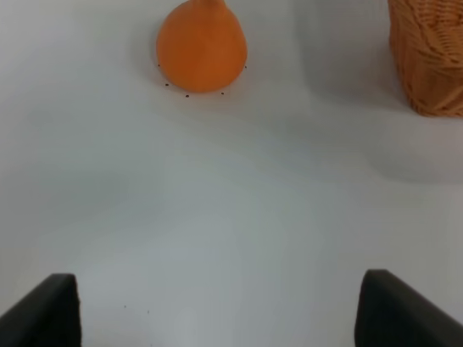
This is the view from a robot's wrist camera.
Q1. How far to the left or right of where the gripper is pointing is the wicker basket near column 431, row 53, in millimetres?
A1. 158 mm right

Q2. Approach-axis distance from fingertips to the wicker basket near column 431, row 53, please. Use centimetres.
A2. roughly 27.2 cm

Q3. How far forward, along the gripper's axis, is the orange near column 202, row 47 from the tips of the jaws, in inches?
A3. roughly 13.9 in

